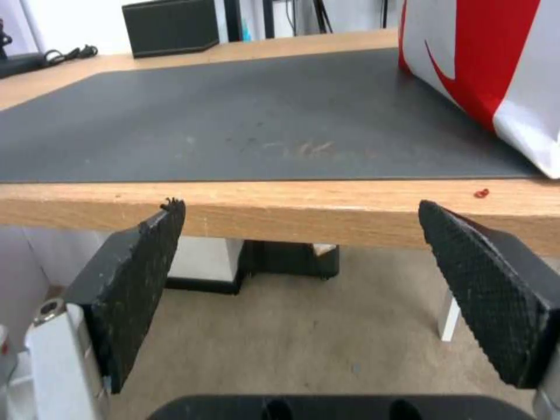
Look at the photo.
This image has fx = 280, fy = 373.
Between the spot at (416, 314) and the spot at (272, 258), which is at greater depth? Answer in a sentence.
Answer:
Looking at the spot at (416, 314) and the spot at (272, 258), the one further back is the spot at (272, 258).
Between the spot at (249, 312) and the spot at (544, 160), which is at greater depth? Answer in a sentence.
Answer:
Looking at the spot at (249, 312) and the spot at (544, 160), the one further back is the spot at (249, 312).
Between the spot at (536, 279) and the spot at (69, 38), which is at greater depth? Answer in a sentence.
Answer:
Looking at the spot at (536, 279) and the spot at (69, 38), the one further back is the spot at (69, 38).
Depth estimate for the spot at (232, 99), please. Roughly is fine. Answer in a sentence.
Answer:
In camera coordinates, the spot at (232, 99) has a depth of 40 cm.
